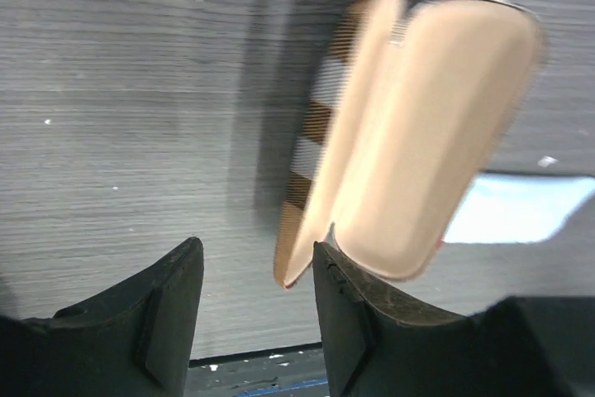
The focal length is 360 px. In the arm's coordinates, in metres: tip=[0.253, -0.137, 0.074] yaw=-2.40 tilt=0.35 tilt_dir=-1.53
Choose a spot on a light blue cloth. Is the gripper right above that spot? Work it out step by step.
Light blue cloth: pixel (516, 208)
Going straight down, the gripper lands at: (231, 168)
Offset right in the image ≈ 0.220 m
Offset up in the image ≈ -0.062 m
Image right, in the arm's axes = (cos(yaw), sin(yaw)) = (cos(-2.40), sin(-2.40)) = (-0.737, -0.675)
Image up, in the arm's axes = (-sin(yaw), cos(yaw)) = (0.675, -0.737)
Move = offset right · image right + offset up · image up = 0.220 · (-0.737, -0.675) + (-0.062) · (0.675, -0.737) = (-0.204, -0.103) m
Goal = tip + move = (0.253, -0.137) + (-0.204, -0.103) = (0.049, -0.240) m
Length of the move = √((-0.204)² + (-0.103)²) = 0.229 m
Lined up (within 0.02 m)? 0.229 ≥ 0.02, so no
